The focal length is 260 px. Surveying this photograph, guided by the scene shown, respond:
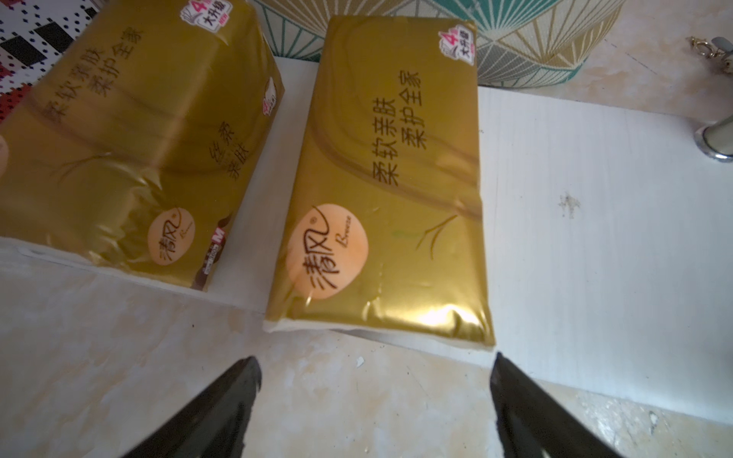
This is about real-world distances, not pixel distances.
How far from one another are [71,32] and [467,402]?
48.4 centimetres

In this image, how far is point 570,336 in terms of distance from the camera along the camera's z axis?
0.152 meters

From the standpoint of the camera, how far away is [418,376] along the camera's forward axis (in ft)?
0.668

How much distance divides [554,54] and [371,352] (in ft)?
0.951

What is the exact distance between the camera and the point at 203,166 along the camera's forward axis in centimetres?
14.0

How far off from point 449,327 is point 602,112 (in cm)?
23.0

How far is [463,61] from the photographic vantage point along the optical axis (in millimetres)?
126

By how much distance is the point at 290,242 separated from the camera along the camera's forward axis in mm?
95

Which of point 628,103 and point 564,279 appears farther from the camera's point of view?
point 628,103

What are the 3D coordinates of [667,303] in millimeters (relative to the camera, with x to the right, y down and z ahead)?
(181, 44, 156)

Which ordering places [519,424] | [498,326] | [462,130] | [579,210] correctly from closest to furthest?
[519,424], [462,130], [498,326], [579,210]

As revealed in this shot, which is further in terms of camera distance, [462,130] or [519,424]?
[462,130]

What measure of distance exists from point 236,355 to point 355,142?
19.8 centimetres

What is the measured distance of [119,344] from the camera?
0.709 ft

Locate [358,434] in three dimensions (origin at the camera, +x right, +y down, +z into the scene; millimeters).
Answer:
(-9, 145, 192)

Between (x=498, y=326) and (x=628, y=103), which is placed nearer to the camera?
(x=498, y=326)

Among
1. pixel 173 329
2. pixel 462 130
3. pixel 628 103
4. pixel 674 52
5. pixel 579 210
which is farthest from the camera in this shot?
pixel 674 52

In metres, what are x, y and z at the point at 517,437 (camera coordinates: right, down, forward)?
(0.043, 0.059, 0.076)

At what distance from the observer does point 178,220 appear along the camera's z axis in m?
0.130

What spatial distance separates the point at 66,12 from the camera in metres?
0.243

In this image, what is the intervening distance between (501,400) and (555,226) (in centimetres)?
13.4

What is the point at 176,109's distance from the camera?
0.124m

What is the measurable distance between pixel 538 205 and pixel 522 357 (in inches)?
3.74
